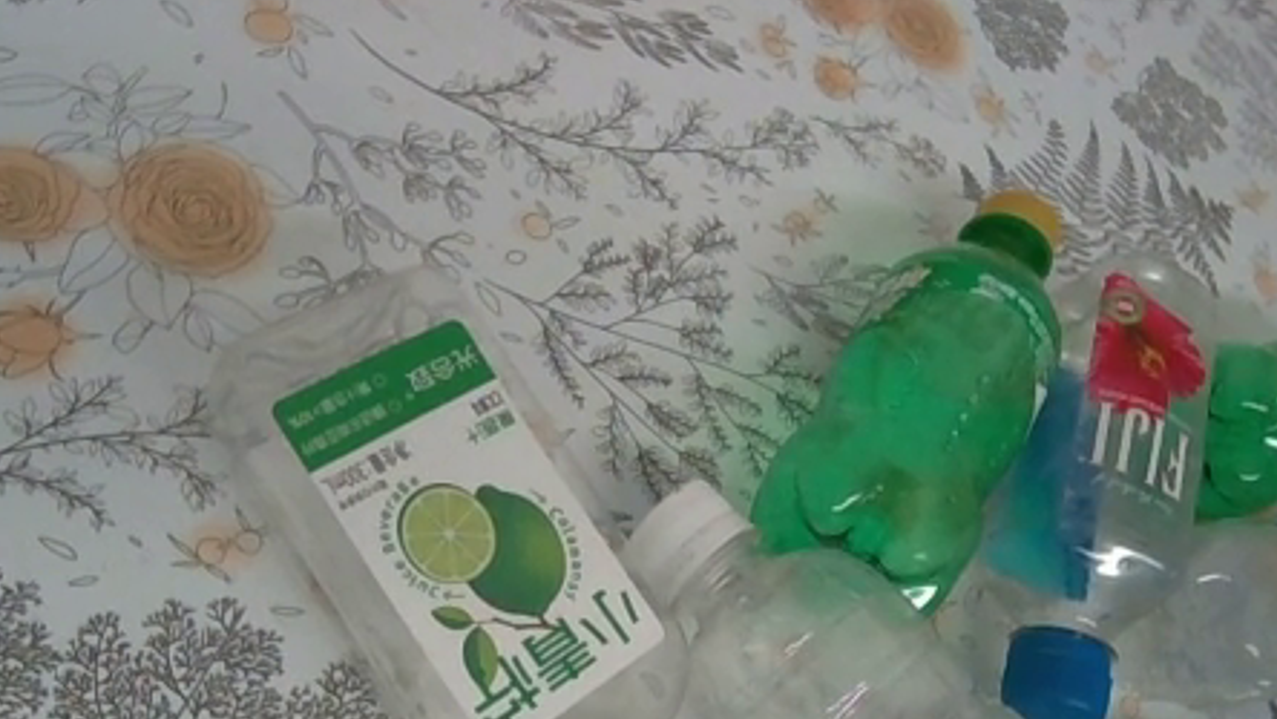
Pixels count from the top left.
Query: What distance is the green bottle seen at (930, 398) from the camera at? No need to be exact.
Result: I'd say 12 inches.
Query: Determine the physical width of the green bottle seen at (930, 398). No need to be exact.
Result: It's about 2 inches across.
